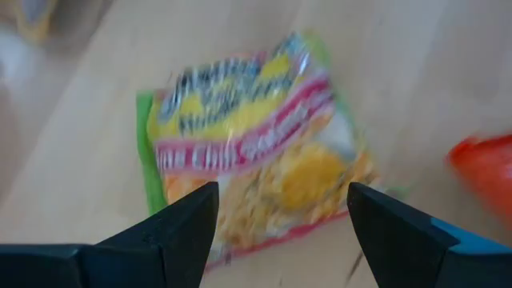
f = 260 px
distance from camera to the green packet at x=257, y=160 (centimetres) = 14
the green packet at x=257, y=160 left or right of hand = left
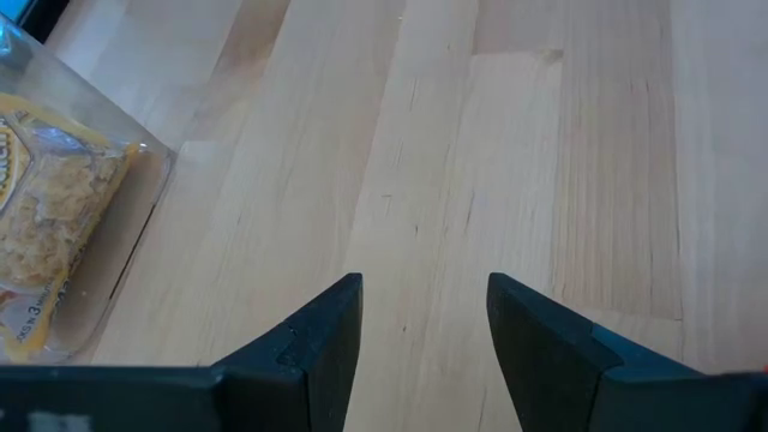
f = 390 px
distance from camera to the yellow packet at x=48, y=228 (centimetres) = 22
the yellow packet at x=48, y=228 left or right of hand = left
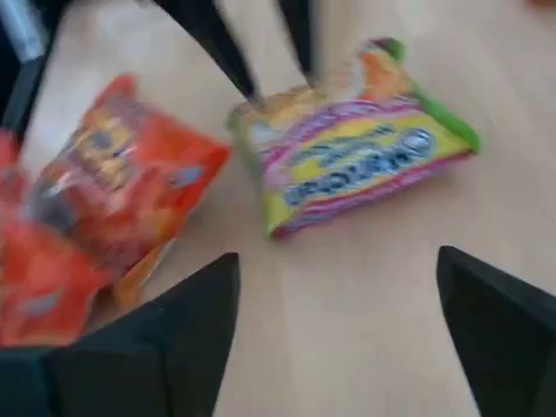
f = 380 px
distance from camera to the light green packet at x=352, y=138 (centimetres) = 23
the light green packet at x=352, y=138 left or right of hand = right
